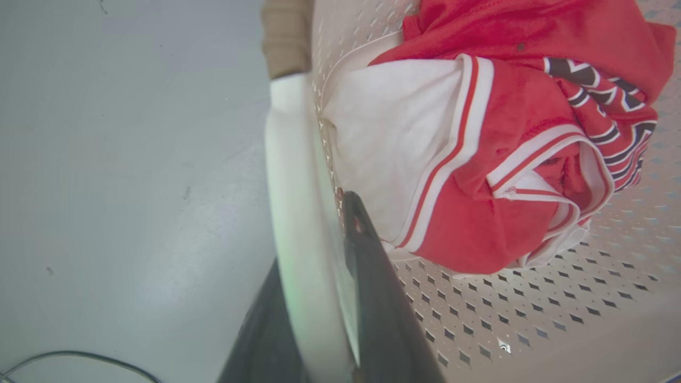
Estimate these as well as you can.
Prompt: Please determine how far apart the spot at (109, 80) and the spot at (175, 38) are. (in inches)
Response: 4.4 inches.

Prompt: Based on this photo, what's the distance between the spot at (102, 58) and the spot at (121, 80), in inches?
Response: 1.7 inches.

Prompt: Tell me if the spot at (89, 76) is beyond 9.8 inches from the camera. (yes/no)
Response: Yes.

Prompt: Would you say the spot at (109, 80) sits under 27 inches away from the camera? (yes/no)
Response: Yes.

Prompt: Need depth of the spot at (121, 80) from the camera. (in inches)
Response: 14.1 inches.

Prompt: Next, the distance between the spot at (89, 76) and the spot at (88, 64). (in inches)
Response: 0.7 inches.

